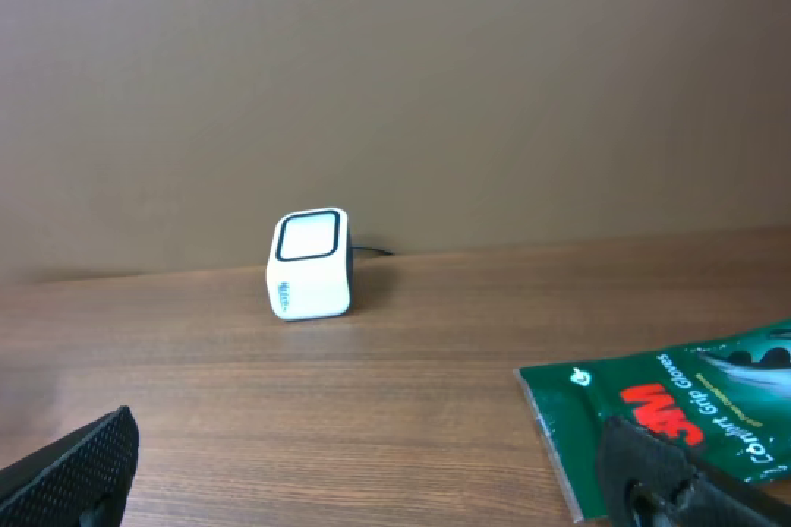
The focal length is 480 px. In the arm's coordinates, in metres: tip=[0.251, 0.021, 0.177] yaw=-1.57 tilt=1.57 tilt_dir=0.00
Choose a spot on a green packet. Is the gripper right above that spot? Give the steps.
Green packet: pixel (734, 394)
Spot straight below the gripper: below the picture
Gap right in the picture ≈ 0.215 m
Gap up in the picture ≈ 0.174 m
Picture right, in the arm's axes = (cos(yaw), sin(yaw)) = (cos(-1.57), sin(-1.57)) = (0.001, -1.000)
Picture up, in the arm's axes = (-sin(yaw), cos(yaw)) = (1.000, 0.001)
Move = gap right × picture right + gap up × picture up = 0.215 × (0.001, -1.000) + 0.174 × (1.000, 0.001) = (0.174, -0.215) m
Goal = tip + move = (0.251, 0.021) + (0.174, -0.215) = (0.425, -0.194) m
Length of the move = √(0.174² + (-0.215)²) = 0.277 m
Lined up (within 0.02 m)? 0.277 ≥ 0.02, so no
